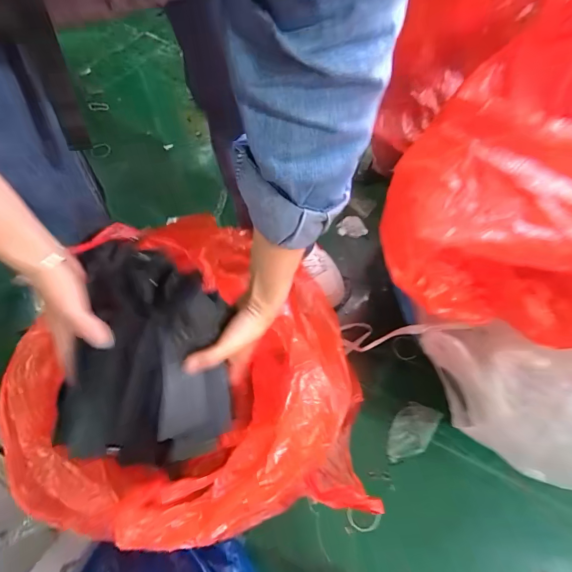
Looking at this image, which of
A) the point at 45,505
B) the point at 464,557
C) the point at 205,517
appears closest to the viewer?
the point at 205,517

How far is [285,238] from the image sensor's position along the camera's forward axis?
31.0 cm

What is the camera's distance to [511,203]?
0.309m

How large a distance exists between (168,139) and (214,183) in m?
0.318

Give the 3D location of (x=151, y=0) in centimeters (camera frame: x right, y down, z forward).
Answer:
(-11.8, -25.0, 30.8)

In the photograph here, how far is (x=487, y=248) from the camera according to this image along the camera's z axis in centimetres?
31.7

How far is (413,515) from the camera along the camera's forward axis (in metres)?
0.571

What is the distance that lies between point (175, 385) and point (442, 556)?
20.18 inches

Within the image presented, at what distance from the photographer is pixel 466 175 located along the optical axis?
1.090 feet

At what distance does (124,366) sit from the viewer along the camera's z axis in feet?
1.097

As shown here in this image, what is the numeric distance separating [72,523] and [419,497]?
501 mm

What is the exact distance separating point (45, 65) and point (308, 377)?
395mm

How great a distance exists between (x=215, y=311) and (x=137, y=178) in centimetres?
126.5

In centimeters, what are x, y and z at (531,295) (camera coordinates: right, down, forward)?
(25.1, 0.9, 36.0)

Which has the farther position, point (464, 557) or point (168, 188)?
point (168, 188)

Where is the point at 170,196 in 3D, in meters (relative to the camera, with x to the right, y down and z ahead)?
(-0.529, -0.412, 1.611)

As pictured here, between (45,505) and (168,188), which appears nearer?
(45,505)

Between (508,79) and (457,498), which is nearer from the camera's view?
(508,79)

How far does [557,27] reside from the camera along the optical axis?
0.336 meters

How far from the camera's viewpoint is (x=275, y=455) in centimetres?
35.3

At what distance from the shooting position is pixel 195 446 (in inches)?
14.35

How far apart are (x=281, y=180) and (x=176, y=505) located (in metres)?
0.332

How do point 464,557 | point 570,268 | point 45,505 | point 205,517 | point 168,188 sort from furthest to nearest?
1. point 168,188
2. point 464,557
3. point 45,505
4. point 205,517
5. point 570,268
